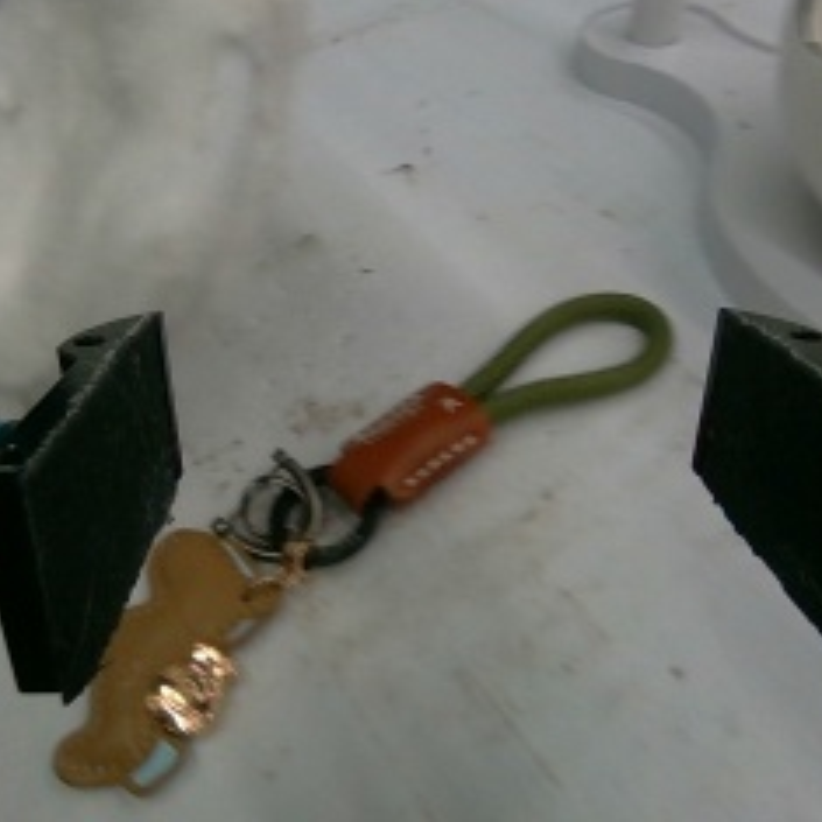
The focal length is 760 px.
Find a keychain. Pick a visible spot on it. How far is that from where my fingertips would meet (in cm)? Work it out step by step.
Where the fingertips would meet: at (436, 445), depth ≈ 11.2 cm
Keychain: at (225, 568), depth ≈ 17.4 cm
Ahead = object depth - fingertip depth = 17.4 - 11.2 = 6.2 cm
Right of the fingertips ≈ -4.3 cm
Down from the fingertips ≈ 3.2 cm
Total distance = √(ahead² + right² + down²) = √(6.2² + (-4.3)² + 3.2²) = 8.2 cm
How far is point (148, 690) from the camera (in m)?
0.157
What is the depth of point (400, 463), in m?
0.178
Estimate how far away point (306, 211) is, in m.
0.268
